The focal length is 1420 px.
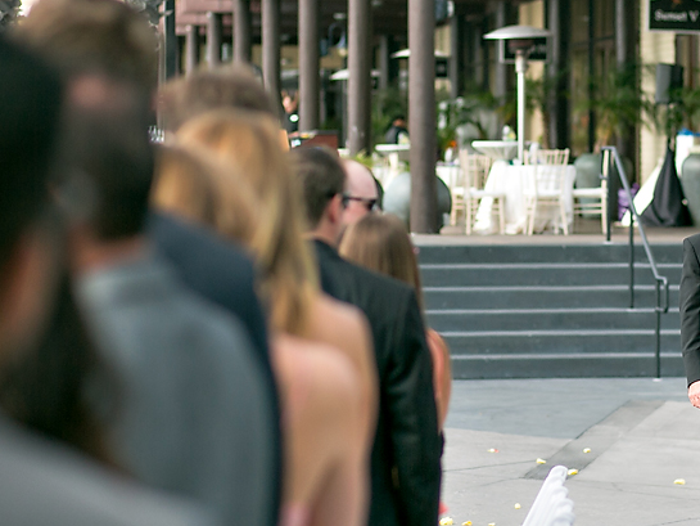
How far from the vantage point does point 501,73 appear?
3066 centimetres

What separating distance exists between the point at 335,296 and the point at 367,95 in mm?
18359

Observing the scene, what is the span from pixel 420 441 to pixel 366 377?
1234 mm

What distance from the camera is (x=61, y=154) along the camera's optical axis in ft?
3.67

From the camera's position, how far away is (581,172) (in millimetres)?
21437

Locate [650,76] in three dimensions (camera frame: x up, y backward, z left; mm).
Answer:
(3031, -22949, -4883)

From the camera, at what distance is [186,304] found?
1352 millimetres

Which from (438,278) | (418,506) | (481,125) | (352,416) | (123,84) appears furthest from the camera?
(481,125)

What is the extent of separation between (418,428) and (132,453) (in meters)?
1.92

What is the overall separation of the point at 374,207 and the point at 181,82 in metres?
1.54

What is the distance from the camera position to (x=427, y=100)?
16671 millimetres

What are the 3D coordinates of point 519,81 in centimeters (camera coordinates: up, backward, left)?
(250, -1961, -234)

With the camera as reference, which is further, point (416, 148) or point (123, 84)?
point (416, 148)

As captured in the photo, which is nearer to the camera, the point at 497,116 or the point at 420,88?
the point at 420,88

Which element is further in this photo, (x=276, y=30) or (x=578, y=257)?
(x=276, y=30)

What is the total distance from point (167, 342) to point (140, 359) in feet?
0.10

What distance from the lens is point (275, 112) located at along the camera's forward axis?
77.8 inches

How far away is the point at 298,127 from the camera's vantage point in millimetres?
27020

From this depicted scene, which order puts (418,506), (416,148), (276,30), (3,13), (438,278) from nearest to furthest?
(418,506) < (3,13) < (438,278) < (416,148) < (276,30)

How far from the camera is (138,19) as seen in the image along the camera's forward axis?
1.64 m

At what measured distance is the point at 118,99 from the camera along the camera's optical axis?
1.39m

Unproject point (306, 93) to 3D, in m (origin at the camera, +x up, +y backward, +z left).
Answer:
(3.01, -25.41, 0.77)

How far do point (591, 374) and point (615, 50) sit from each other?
12.0 meters
